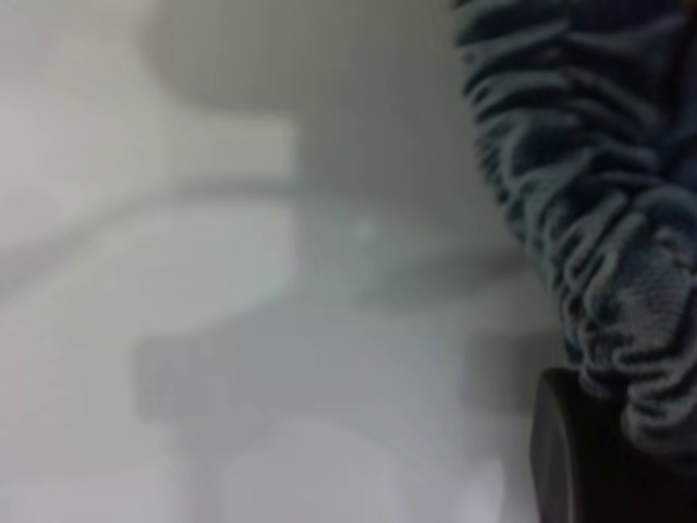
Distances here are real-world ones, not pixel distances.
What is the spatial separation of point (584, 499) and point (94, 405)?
0.357ft

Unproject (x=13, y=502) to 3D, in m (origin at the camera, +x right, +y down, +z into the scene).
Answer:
(-0.077, 0.052, 0.151)

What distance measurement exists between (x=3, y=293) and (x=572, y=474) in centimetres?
12.0

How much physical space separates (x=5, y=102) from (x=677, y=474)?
0.468 feet

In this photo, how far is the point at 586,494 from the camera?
8.8 cm

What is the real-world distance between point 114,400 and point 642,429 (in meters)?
0.109

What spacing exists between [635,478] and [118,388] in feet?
0.356

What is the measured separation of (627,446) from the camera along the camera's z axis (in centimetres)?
10.4

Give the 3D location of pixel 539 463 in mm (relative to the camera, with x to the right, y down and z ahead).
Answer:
(34, 36, 125)

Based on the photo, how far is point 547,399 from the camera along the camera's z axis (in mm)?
121

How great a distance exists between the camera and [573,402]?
0.371 ft

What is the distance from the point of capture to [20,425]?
0.489ft

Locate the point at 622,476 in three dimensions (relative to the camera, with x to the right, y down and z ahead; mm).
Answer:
(37, 29, 93)

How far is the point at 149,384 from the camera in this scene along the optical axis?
5.97 inches

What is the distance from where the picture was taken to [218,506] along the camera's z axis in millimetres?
157

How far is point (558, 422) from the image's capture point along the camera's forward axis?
11.1 cm

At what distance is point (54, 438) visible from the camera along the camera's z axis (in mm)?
151
